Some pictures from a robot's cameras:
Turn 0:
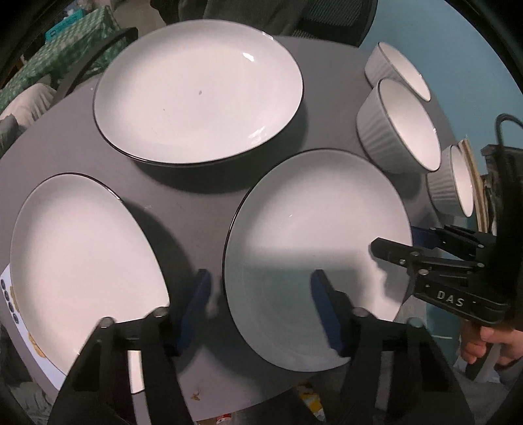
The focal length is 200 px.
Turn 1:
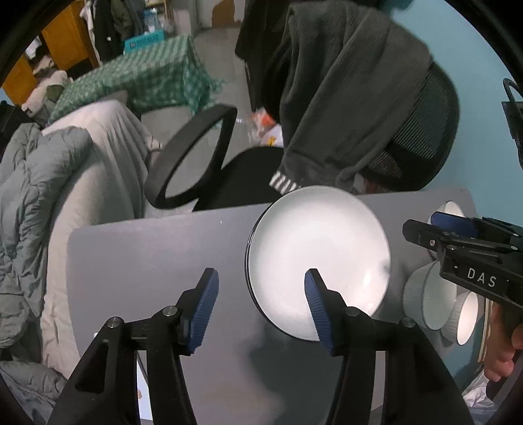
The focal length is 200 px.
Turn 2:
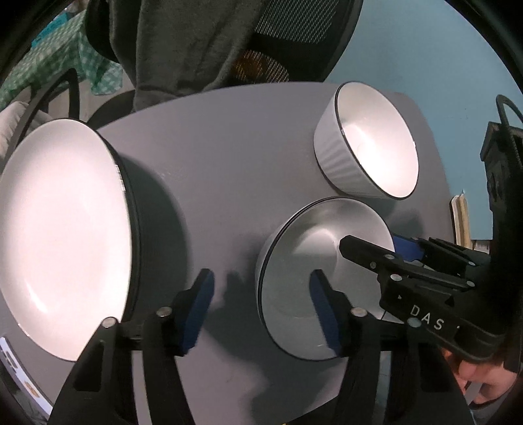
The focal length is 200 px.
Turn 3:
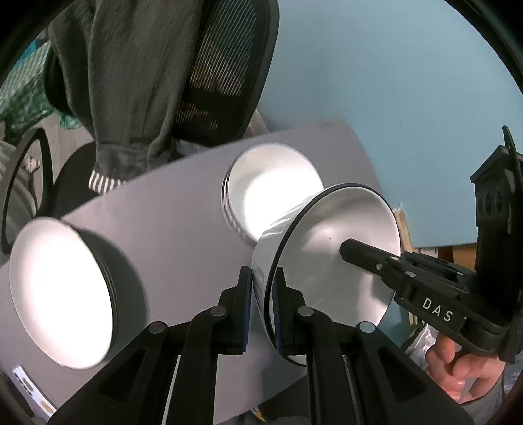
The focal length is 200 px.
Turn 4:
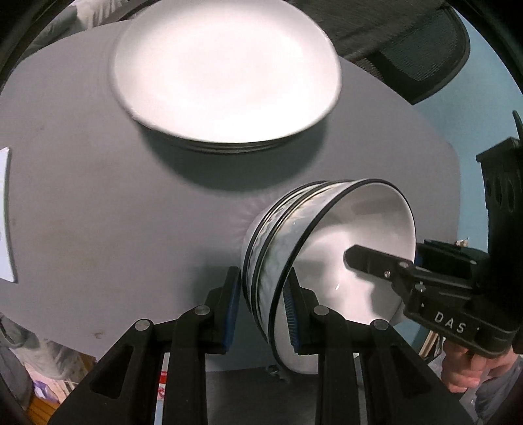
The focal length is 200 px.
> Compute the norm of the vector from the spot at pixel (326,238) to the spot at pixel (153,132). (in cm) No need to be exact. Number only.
16
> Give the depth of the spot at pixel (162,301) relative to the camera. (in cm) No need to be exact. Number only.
14
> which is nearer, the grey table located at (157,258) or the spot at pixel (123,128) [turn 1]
grey table located at (157,258)
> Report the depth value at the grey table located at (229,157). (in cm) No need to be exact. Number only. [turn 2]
15
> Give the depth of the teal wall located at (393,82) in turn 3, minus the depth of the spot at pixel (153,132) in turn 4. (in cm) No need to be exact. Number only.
11
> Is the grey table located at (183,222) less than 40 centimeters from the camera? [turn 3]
yes
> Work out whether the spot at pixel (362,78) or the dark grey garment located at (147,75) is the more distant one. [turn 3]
spot at pixel (362,78)
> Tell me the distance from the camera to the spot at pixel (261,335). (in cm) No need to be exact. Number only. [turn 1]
21
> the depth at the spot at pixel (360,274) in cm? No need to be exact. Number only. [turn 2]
14
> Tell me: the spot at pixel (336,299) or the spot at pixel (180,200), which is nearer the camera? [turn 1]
spot at pixel (336,299)
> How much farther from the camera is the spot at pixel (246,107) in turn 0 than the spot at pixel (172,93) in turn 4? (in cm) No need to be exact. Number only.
3
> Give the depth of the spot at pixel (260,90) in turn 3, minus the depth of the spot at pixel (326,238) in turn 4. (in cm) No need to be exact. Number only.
8
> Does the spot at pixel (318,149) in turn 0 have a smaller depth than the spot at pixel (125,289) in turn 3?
yes
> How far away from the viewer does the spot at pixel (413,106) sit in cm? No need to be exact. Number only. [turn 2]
26
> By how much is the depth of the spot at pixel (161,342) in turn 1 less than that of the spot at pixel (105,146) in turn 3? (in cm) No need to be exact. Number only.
28
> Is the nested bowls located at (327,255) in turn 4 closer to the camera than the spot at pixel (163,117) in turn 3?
yes
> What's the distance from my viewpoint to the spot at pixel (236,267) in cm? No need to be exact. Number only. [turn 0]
13
